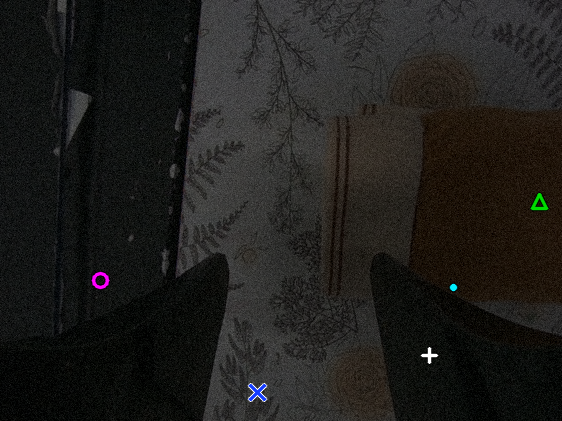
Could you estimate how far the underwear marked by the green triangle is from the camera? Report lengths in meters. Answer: ~0.147m
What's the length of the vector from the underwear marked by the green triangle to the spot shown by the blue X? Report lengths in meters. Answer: ~0.167m
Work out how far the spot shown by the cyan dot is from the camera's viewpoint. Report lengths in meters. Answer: ~0.155m
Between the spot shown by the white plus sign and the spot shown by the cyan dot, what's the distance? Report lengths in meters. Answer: ~0.085m
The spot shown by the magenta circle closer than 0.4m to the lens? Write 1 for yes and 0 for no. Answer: 1
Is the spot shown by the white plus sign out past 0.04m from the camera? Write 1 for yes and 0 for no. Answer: 1
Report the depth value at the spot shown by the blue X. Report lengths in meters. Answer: ~0.207m
